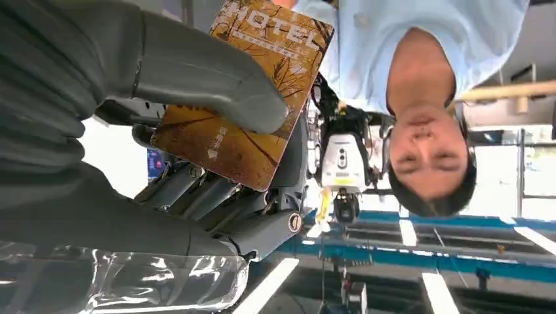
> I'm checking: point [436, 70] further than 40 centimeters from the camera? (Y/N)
Y
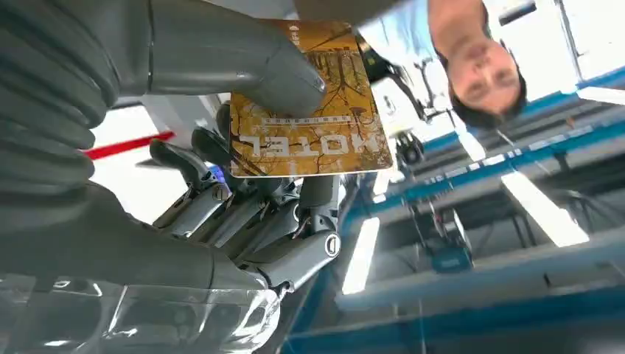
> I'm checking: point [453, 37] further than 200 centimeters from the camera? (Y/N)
N
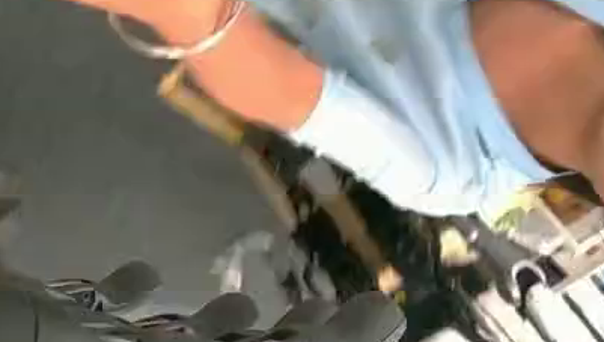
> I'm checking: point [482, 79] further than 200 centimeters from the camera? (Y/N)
N
